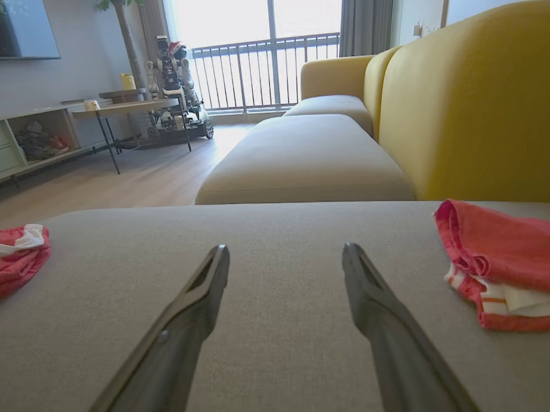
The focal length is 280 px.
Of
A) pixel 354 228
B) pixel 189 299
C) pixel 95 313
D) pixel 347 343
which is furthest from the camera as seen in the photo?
pixel 354 228

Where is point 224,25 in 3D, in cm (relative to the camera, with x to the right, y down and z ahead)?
(-66.5, -239.6, 392.3)

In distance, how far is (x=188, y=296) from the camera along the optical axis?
3.18 inches

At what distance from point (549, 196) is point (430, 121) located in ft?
0.94

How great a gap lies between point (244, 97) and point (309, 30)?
3.939 feet

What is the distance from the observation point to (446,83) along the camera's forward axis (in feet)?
1.91

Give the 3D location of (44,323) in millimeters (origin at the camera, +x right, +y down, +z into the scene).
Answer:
(-233, 119, 274)

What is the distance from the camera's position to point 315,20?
3.68m

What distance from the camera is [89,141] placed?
8.455ft

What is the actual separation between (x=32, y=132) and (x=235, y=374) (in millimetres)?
2958

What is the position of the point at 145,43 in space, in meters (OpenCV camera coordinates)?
(-1.617, -2.029, 3.668)

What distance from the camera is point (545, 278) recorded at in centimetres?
22.0

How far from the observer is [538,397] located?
0.17m

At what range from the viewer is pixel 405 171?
2.695 feet

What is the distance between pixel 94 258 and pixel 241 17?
4.30 meters

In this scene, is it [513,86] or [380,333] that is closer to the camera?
[380,333]

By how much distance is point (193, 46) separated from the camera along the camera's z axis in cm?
410.4

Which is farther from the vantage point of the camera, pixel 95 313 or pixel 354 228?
pixel 354 228

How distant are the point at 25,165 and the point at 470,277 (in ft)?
8.67

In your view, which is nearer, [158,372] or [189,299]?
[158,372]

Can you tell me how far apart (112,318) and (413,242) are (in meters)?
0.34

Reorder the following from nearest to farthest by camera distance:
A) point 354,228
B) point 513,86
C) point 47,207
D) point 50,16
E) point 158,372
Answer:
point 158,372 < point 354,228 < point 513,86 < point 47,207 < point 50,16

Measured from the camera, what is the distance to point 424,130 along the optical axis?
0.68m
